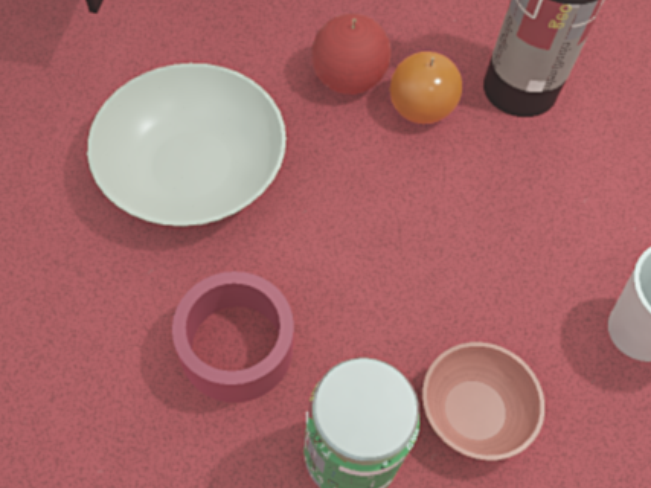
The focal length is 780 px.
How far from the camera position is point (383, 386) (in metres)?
0.514

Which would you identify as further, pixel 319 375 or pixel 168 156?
pixel 168 156

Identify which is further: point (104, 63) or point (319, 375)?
point (104, 63)

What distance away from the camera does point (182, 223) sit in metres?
0.665

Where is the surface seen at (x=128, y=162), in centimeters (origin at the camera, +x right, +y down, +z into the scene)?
(-18.8, -7.8, 73.2)

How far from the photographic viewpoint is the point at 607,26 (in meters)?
0.853

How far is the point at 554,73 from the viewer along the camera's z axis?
28.91 inches

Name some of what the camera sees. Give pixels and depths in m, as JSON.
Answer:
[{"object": "bowl", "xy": [484, 401], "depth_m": 0.643}, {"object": "jar", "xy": [360, 427], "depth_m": 0.500}]

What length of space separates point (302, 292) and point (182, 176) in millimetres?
166

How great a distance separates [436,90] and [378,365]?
313 millimetres

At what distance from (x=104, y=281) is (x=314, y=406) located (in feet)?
0.885

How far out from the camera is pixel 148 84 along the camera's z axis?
29.43 inches

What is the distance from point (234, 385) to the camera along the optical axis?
23.44 inches

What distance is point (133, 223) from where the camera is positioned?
28.03 inches

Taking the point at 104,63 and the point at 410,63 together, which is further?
the point at 104,63

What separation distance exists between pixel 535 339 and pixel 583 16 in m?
0.277

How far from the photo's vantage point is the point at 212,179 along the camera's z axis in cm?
73.4

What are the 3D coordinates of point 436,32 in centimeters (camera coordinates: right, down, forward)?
(11.8, -22.6, 84.0)
